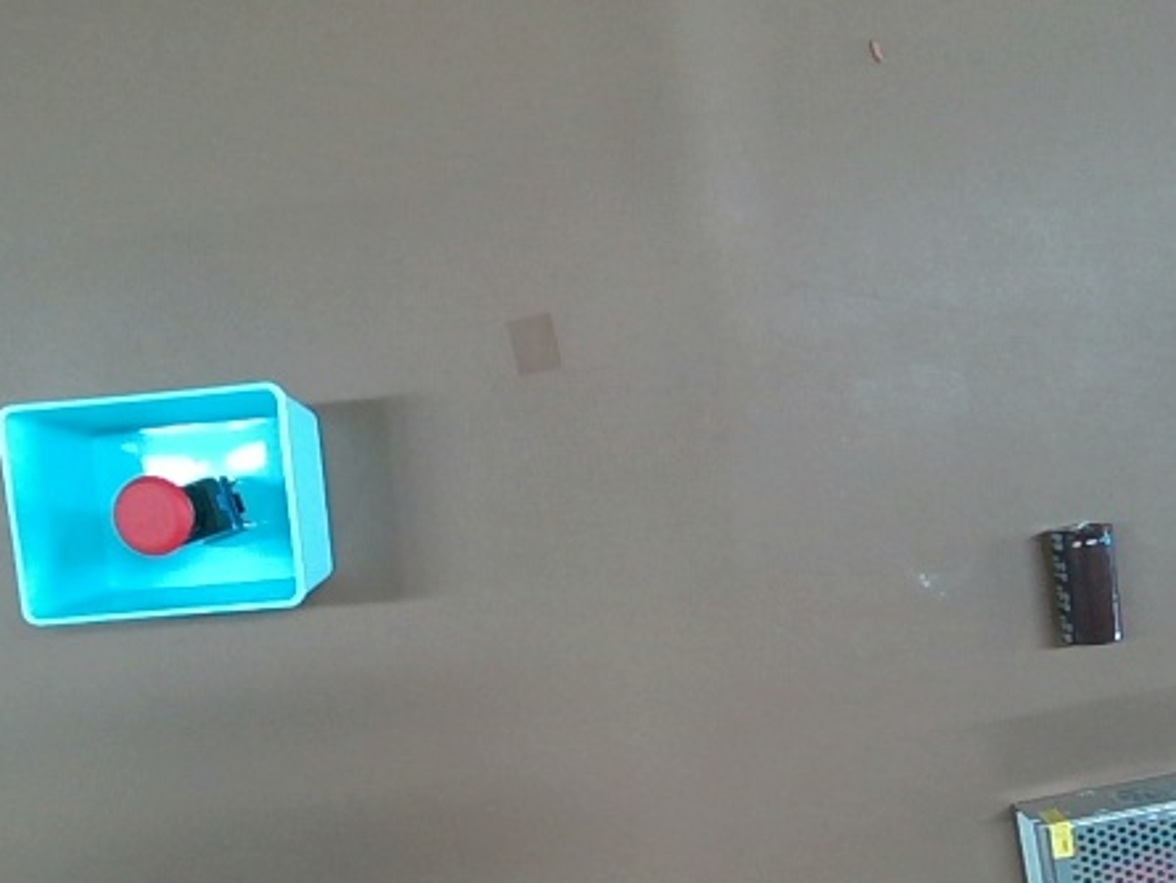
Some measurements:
Find the depth of the red button.
A: 0.78 metres B: 0.49 metres
Answer:
B
Teleop here, how wide is the red button so I can set the jaws?
A: 0.04 metres B: 0.05 metres C: 0.08 metres
Answer:
A
